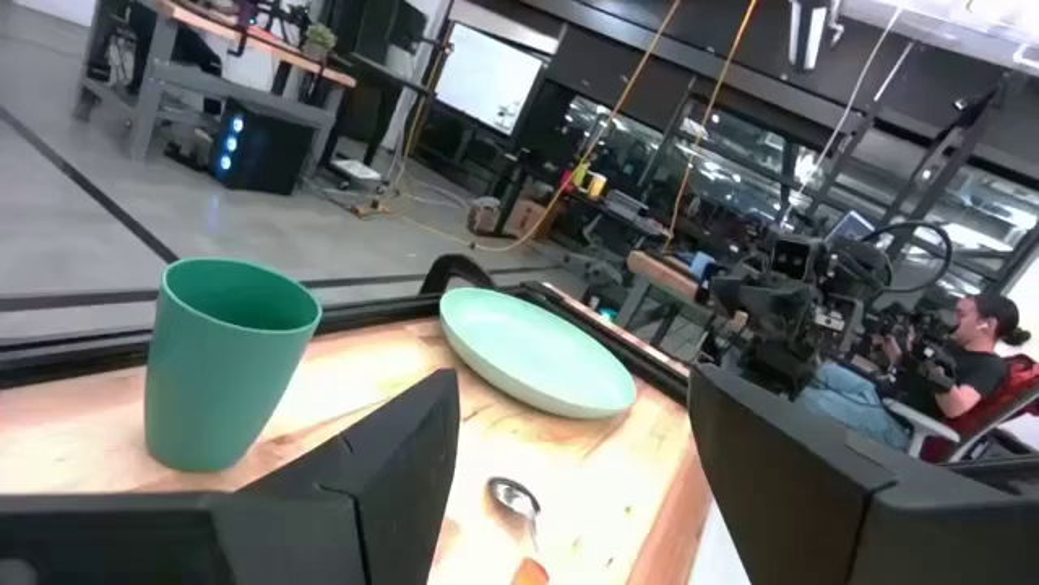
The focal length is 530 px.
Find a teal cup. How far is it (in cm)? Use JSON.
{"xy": [206, 400], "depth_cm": 26.7}
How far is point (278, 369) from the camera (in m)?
0.279
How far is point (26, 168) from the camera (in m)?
2.292
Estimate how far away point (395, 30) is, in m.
4.044
